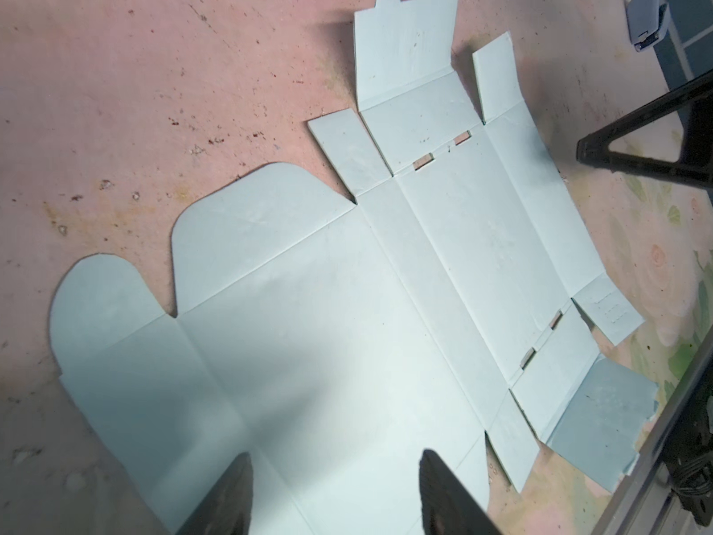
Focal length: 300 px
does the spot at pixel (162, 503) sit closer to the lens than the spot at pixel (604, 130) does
Yes.

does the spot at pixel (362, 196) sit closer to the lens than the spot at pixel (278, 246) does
No.

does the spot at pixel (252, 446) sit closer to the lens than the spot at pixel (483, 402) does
Yes.

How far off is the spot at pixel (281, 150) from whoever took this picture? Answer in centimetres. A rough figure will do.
16

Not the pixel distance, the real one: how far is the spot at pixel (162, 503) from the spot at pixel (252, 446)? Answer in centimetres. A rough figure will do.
4

